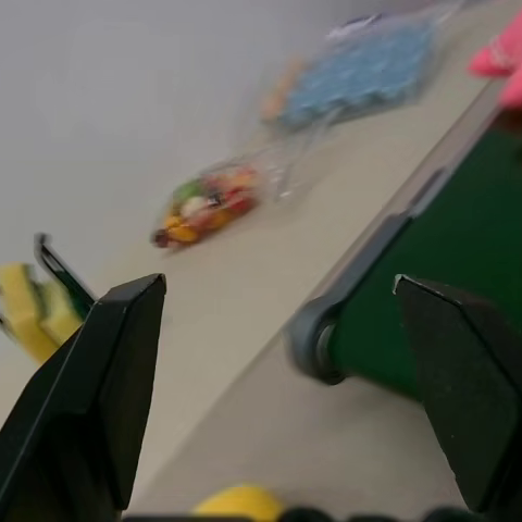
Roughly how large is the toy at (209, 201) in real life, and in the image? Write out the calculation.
Actual size ≈ 16.0 cm
Endpoints: (152, 234), (259, 174)
Size in pixels = sqrt((259 - 152)^2 + (234 - 174)^2) = 123 px
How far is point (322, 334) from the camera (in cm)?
18.9
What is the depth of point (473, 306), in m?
0.08
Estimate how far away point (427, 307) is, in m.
0.09
